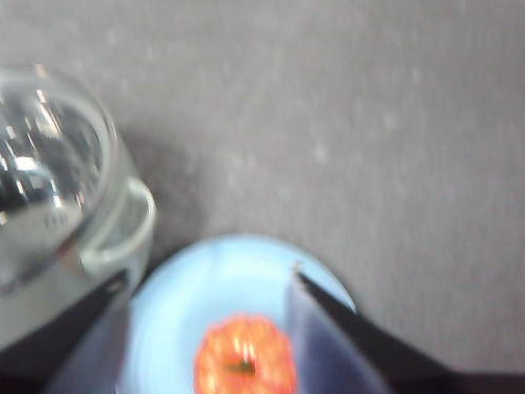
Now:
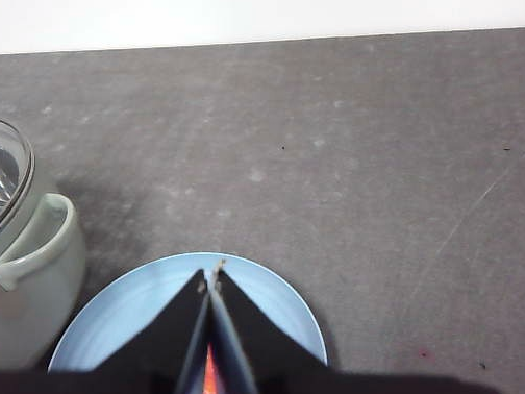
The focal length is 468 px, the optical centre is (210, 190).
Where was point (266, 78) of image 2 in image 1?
[343, 28]
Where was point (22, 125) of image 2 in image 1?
[85, 52]
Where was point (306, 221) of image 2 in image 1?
[366, 214]
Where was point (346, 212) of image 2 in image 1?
[407, 210]
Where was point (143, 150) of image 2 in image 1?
[207, 103]
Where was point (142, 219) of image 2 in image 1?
[204, 185]
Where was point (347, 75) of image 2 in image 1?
[432, 38]
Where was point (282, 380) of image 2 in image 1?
on the gripper
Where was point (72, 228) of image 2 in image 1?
[154, 230]
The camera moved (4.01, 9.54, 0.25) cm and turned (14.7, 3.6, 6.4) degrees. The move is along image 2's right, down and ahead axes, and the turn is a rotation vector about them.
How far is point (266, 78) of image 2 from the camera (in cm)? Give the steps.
Match in image 1: (343, 28)
Lens distortion: small
With the camera's turn undone = (343, 28) rotated by (-14.7, -3.6, -6.4) degrees = (294, 144)
Disparity in y = 144 - 78 = 66 px
Pixels from centre = 144 - 190 = -46 px
Depth = (focal length * move down - pixels from centre * move ahead) / disparity = (468 * 9.54 - (-46) * 0.25) / 66 = (4464.72 - (-11.5)) / 66 = 4476.22 / 66 = 67.8 cm
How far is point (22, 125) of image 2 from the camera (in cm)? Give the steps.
Match in image 1: (85, 52)
Lens distortion: small
With the camera's turn undone = (85, 52) rotated by (-14.7, -3.6, -6.4) degrees = (50, 190)
Disparity in y = 190 - 125 = 65 px
Pixels from centre = 190 - 190 = 0 px
Depth = (focal length * move down - pixels from centre * move ahead) / disparity = (468 * 9.54 - 0 * 0.25) / 65 = (4464.72 - 0) / 65 = 4464.72 / 65 = 68.7 cm
